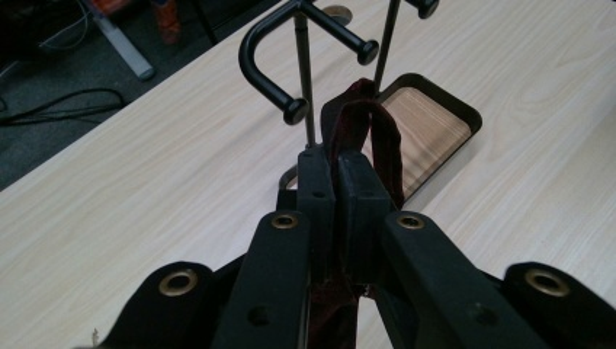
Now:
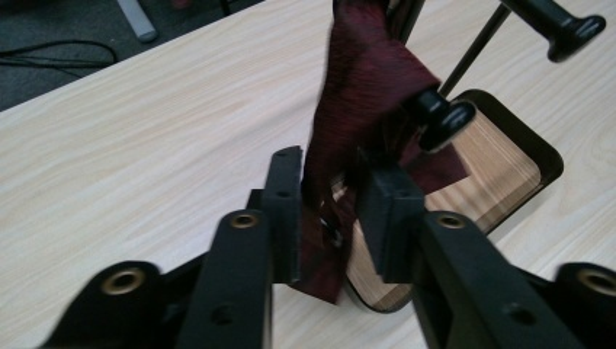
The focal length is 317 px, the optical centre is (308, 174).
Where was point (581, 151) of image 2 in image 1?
[507, 107]
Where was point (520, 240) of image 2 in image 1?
[460, 185]
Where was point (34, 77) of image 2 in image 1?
[55, 130]
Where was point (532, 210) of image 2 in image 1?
[468, 160]
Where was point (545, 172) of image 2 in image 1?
[472, 129]
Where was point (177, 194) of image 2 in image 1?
[190, 196]
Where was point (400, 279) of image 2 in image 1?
on the gripper
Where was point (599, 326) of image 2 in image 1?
on the gripper
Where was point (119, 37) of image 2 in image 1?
[122, 79]
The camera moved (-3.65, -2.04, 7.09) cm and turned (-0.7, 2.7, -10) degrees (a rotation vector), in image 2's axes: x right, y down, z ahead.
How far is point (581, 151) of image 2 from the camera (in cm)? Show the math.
Match in image 1: (507, 107)
Lens distortion: small
With the camera's turn undone = (507, 107) rotated by (0.7, -2.7, 10) degrees = (496, 138)
Disparity in x = 496 - 581 = -85 px
Pixels from centre = 496 - 308 = 188 px
Depth = (focal length × move right - pixels from centre × move ahead) / disparity = (317 × (-3.65) - 188 × 7.09) / (-85) = (-1157.05 - 1332.92) / (-85) = -2489.97 / (-85) = 29.3 cm
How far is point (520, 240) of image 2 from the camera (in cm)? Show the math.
Match in image 1: (460, 185)
Lens distortion: small
With the camera's turn undone = (460, 185) rotated by (0.7, -2.7, 10) degrees = (438, 205)
Disparity in x = 438 - 520 = -82 px
Pixels from centre = 438 - 308 = 130 px
Depth = (focal length × move right - pixels from centre × move ahead) / disparity = (317 × (-3.65) - 130 × 7.09) / (-82) = (-1157.05 - 921.7) / (-82) = -2078.75 / (-82) = 25.4 cm
